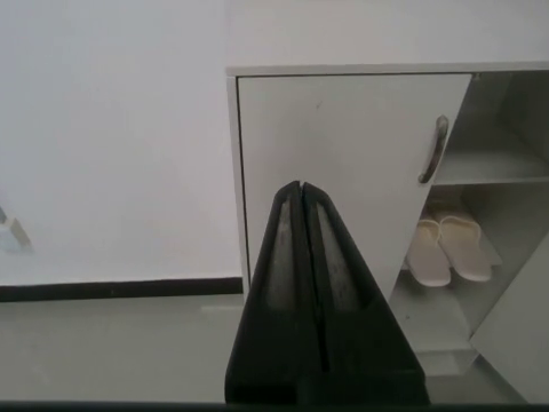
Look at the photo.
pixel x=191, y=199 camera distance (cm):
94.4
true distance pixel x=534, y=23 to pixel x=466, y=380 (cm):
92.9
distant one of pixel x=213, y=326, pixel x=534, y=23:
pixel x=213, y=326
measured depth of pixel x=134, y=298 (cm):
117.6
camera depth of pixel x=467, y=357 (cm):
98.9
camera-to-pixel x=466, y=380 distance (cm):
105.1
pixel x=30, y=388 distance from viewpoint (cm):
99.2
